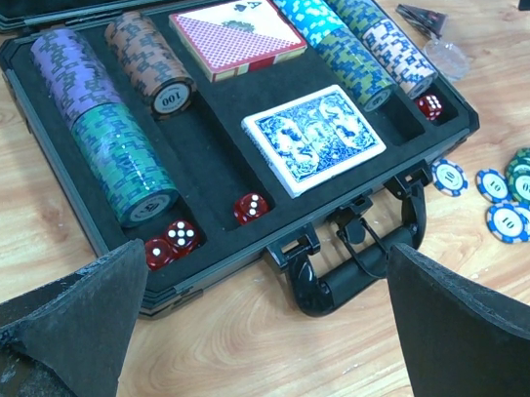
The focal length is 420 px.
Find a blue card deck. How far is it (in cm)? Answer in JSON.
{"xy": [315, 138], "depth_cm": 30.0}
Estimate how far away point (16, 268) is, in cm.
26.4
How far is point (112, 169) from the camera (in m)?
0.242
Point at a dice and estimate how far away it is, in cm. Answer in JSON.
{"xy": [249, 207], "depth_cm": 27.5}
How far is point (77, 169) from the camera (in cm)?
24.9
